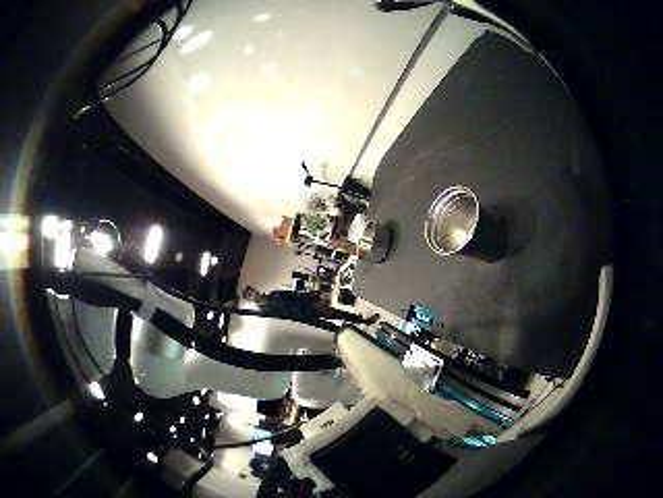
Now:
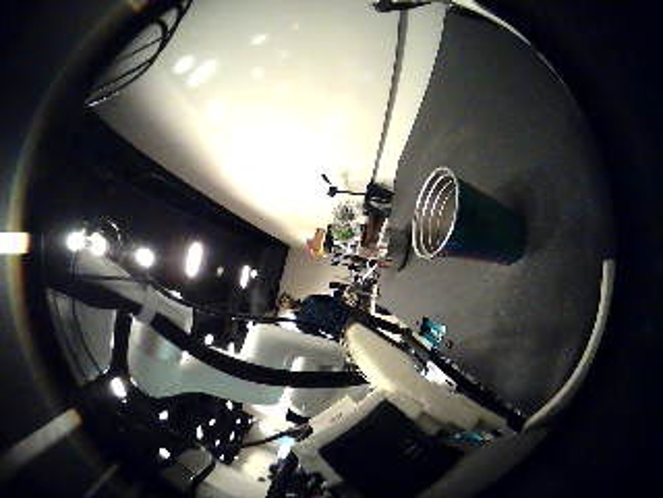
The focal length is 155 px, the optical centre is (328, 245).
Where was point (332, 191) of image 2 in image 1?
[308, 181]
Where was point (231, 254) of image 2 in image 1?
[191, 239]
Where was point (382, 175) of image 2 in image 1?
[360, 171]
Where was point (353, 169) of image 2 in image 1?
[332, 160]
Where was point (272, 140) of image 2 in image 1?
[255, 119]
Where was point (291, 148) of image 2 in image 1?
[273, 131]
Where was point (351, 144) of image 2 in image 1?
[337, 136]
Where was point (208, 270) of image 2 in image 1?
[167, 256]
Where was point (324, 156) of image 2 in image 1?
[306, 144]
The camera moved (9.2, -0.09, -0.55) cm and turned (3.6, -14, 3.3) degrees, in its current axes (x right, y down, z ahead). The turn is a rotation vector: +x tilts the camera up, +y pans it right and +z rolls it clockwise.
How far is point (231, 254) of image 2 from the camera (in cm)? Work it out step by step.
Same point in image 1: (191, 239)
Lens distortion: too large to triangulate
Depth by eye ~ 404.4 cm
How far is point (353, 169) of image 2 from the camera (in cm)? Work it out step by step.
Same point in image 1: (332, 160)
Lens distortion: small
Without the rotation = (332, 160) rotated by (-3.6, 14, -3.3) degrees = (365, 169)
Parallax in x = 365 - 353 = 12 px
Pixels from centre = 365 - 328 = 37 px
Depth = (focal length * move right - pixels from centre * move ahead) / parallax = (155 * 9.2 - 37 * (-0.55)) / 12 = (1426 - (-20.35)) / 12 = 1446.35 / 12 = 120.5 cm
